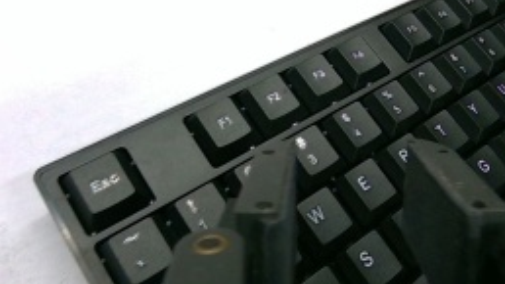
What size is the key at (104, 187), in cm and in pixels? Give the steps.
Physical size ~ 1.8 cm
Endpoints: (90, 161), (121, 218)
Apparent size = sqrt((121 - 90)**2 + (218 - 161)**2) = 65 px
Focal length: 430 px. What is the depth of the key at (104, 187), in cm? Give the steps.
Distance = focal length * physical size / apparent size = 430 * 1.8 / 65 = 11.9 cm
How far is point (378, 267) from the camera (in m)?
0.12
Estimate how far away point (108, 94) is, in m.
0.15
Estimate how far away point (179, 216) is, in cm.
11.6
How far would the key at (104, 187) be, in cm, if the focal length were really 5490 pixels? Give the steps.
Distance = focal length * physical size / apparent size = 5490 * 1.8 / 65 = 152.0 cm
